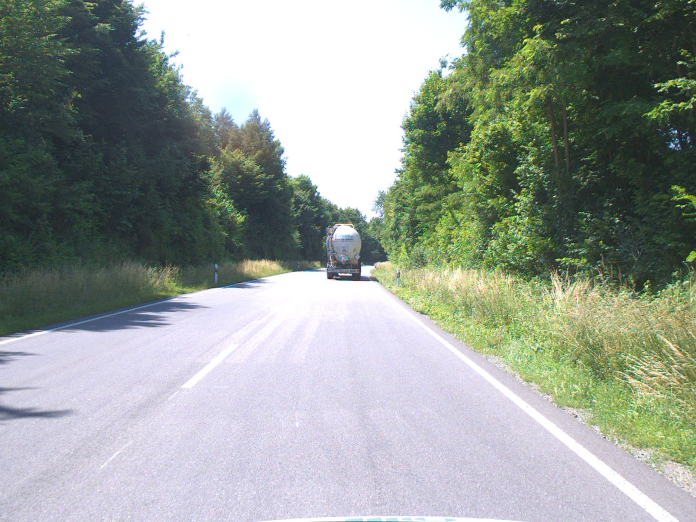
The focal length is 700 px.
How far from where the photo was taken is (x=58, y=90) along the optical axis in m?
33.7

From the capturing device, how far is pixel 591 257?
18.2m

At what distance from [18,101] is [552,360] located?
86.7ft

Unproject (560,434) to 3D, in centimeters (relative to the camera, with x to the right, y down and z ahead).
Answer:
(189, 147, 621)

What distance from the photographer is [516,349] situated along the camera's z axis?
11.6 metres

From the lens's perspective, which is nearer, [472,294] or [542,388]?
[542,388]

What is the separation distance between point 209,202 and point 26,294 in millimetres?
35940

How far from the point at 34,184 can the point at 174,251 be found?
20615mm

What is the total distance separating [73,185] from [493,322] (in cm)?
2395

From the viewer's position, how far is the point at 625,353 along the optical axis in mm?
9476

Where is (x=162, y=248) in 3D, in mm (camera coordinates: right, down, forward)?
(-10752, -717, 41109)

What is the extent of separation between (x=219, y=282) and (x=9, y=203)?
14467 millimetres

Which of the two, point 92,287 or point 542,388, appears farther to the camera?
point 92,287

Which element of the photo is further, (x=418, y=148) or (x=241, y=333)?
(x=418, y=148)

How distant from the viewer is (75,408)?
7142 millimetres

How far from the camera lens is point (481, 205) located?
31.4m

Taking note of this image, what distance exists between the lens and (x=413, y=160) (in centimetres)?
4666

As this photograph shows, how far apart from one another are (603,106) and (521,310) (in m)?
5.51

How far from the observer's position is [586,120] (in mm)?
18153

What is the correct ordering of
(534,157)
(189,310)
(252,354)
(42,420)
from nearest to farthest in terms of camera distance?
(42,420) < (252,354) < (189,310) < (534,157)

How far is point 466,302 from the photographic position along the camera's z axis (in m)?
18.5

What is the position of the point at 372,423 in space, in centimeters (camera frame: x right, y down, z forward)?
(23, 145, 657)

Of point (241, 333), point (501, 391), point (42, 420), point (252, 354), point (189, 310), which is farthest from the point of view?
point (189, 310)
